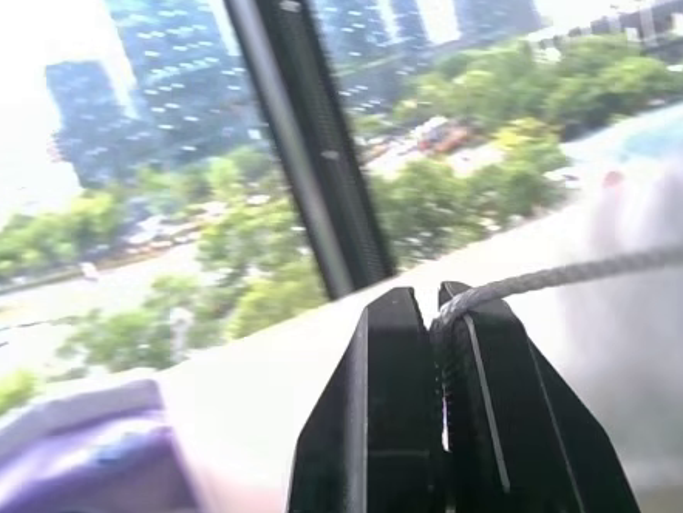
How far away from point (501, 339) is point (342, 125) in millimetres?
919

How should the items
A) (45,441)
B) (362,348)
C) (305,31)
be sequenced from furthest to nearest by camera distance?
(305,31) → (45,441) → (362,348)

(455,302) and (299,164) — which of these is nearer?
(455,302)

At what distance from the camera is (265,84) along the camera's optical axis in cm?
93.2

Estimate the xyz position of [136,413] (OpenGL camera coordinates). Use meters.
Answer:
(-0.098, -0.076, -0.295)

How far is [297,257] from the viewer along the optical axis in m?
1.020

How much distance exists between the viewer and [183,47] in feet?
3.020

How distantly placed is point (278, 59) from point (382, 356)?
2.983 ft

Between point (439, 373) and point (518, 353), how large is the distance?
0.010 metres

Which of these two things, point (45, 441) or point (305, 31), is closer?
point (45, 441)

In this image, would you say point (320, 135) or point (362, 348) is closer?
point (362, 348)

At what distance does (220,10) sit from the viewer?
908 mm

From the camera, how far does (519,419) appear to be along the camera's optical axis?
0.213 feet

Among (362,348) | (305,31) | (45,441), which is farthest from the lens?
(305,31)

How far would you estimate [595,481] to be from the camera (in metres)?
0.061

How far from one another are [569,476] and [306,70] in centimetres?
92.7

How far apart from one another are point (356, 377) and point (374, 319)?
0.035 feet

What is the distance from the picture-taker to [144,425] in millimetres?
285

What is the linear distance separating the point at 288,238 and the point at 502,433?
3.135ft

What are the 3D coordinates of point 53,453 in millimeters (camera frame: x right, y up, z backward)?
(-129, -89, -276)

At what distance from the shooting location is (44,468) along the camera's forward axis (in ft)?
0.875

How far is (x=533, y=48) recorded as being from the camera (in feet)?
3.272

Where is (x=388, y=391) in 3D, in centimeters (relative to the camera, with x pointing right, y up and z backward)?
(0.5, -1.6, -7.0)
